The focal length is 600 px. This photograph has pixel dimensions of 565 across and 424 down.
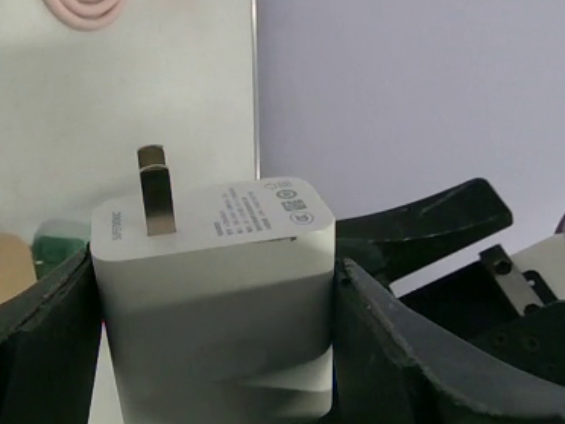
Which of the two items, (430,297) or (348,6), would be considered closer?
(430,297)

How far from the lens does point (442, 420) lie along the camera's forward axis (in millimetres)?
67

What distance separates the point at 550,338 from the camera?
19.8cm

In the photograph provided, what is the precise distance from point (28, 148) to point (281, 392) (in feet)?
0.77

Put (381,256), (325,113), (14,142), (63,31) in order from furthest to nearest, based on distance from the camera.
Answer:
1. (325,113)
2. (63,31)
3. (14,142)
4. (381,256)

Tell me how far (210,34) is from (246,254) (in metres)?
0.44

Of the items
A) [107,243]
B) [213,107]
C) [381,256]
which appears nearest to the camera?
[107,243]

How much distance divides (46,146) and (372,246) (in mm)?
217

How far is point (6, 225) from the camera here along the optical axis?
1.010 feet

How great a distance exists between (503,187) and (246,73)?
1.003 ft

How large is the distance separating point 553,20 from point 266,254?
589 millimetres

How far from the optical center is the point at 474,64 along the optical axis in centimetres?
64.0

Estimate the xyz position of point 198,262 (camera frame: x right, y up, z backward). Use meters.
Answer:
(-0.018, -0.011, -0.125)

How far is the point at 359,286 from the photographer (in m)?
0.12

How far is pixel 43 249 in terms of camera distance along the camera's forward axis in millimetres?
324

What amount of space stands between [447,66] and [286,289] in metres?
0.57

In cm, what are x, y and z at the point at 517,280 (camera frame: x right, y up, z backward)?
(8.3, -2.4, -21.7)

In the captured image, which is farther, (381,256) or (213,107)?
(213,107)

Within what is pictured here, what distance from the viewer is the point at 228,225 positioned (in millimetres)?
132

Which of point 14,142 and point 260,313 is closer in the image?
point 260,313

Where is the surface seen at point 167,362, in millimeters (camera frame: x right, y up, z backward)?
(-26, -34, -135)

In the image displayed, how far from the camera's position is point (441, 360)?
0.279 feet

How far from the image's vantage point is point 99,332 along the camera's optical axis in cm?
12.9
